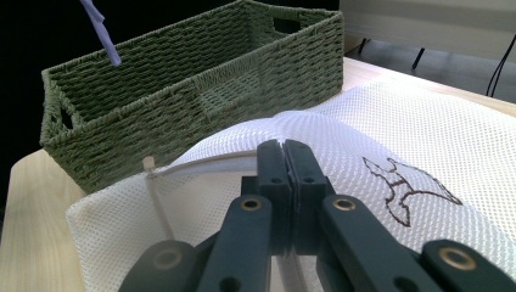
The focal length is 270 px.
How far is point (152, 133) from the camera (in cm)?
28.0
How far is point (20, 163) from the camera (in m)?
0.441
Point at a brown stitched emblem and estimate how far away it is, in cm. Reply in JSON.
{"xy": [402, 189], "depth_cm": 16.4}
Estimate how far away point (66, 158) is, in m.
0.245
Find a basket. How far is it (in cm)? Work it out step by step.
Location: (216, 71)
Edges: (40, 141), (342, 33)
Size in the image = √((342 - 40)² + (141 - 33)²) = 321 px
Actual size ≈ 37.1 cm
Distance = focal length × actual size / size in the image = 270 × 37.1 / 321 = 31.2 cm
